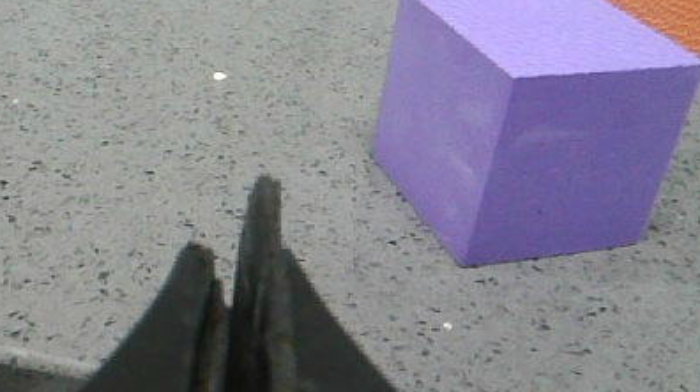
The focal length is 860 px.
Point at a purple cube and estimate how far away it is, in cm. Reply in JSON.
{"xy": [536, 106], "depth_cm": 21.7}
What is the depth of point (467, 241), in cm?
23.3
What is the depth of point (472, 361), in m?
0.206
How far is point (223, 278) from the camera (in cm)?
23.0
